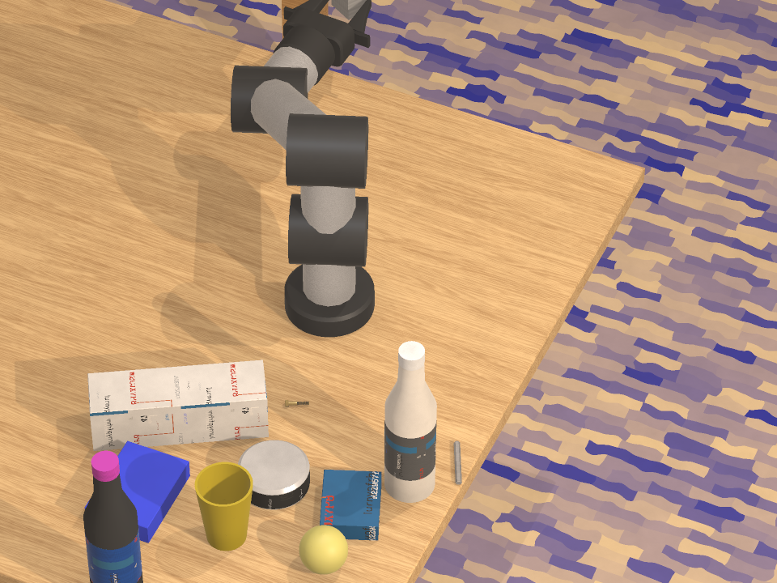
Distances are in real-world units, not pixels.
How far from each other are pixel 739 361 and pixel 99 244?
128.9cm

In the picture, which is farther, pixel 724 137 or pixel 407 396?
pixel 724 137

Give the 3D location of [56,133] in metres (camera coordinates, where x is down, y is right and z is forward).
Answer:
(-0.210, -0.440, 3.960)

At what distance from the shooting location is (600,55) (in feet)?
17.075

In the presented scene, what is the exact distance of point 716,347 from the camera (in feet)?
15.497

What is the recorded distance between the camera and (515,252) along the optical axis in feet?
12.501

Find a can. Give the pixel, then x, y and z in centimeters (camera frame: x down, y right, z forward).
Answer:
[277, 474], at (21.4, -13.1, 350.5)

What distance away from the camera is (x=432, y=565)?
4.415m

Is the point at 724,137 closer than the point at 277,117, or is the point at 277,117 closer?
the point at 277,117

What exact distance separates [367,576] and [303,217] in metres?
0.454

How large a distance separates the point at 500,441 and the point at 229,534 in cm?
119.7

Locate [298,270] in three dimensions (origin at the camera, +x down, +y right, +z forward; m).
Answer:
(-0.026, -0.113, 3.736)

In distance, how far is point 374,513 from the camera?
11.400 ft

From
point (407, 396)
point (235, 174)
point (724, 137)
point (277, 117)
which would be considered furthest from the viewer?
point (724, 137)

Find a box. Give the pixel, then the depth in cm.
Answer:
(352, 503), 348.5 cm

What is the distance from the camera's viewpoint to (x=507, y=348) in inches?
145.43

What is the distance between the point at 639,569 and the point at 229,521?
1145 mm

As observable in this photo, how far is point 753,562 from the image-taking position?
442.3 centimetres

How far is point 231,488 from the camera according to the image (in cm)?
346.4
